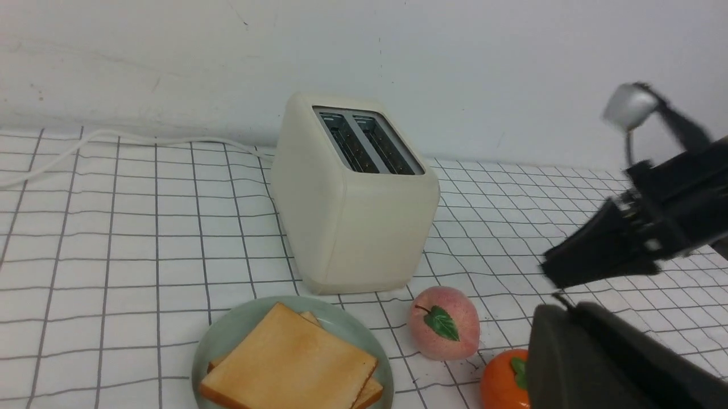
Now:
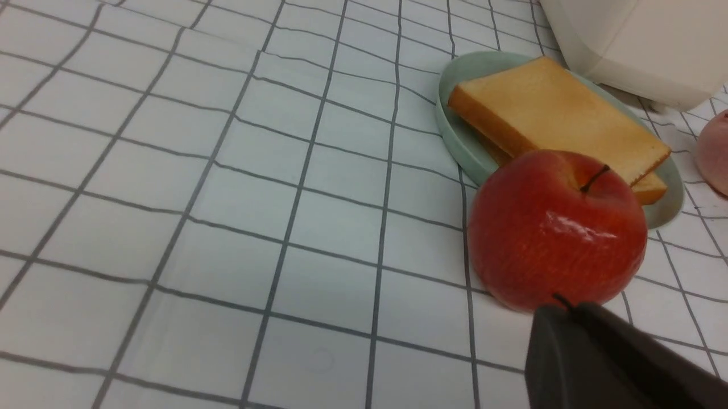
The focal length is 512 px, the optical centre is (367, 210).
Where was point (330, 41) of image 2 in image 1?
[95, 352]
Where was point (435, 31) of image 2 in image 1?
[192, 287]
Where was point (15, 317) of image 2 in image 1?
out of view
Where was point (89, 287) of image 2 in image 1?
out of view
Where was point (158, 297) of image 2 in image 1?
out of view
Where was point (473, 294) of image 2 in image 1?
out of view
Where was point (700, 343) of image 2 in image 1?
out of view
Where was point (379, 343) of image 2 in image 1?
out of view
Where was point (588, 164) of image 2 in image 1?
out of view
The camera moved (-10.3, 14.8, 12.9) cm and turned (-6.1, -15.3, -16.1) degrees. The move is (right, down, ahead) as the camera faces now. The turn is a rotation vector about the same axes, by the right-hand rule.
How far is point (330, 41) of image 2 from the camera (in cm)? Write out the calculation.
Match in image 1: (95, 352)
Lens distortion: small
Without the rotation = (95, 352) rotated by (6.1, 15.3, 16.1) degrees = (236, 231)
Disparity in y = 231 - 41 = 190 px
Pixels from centre = 231 - 210 = 21 px
Depth = (focal length · move down - pixels from centre · move ahead) / disparity = (512 · 14.8 - 21 · 12.9) / 190 = (7577.6 - 270.9) / 190 = 7306.7 / 190 = 38.5 cm
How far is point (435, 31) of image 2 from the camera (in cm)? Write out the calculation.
Match in image 1: (192, 287)
Lens distortion: small
Without the rotation = (192, 287) rotated by (6.1, 15.3, 16.1) degrees = (328, 200)
Disparity in y = 200 - 31 = 169 px
Pixels from centre = 200 - 210 = -10 px
Depth = (focal length · move down - pixels from centre · move ahead) / disparity = (512 · 14.8 - (-10) · 12.9) / 169 = (7577.6 - (-129)) / 169 = 7706.6 / 169 = 45.6 cm
